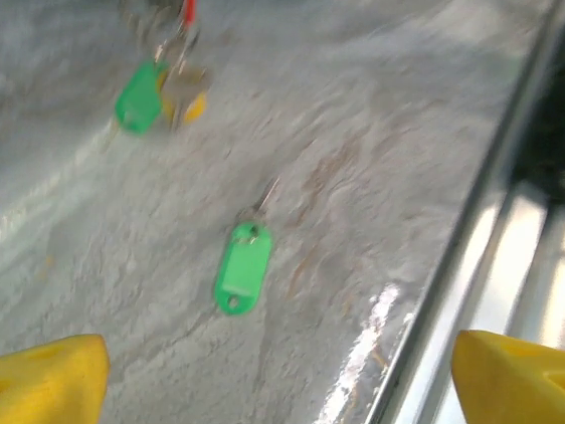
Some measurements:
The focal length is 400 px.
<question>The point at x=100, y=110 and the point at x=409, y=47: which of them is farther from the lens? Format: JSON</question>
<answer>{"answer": "point at x=409, y=47"}</answer>
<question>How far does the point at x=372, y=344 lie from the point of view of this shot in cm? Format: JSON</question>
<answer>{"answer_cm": 20.6}</answer>
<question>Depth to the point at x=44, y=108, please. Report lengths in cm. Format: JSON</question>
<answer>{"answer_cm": 21.7}</answer>
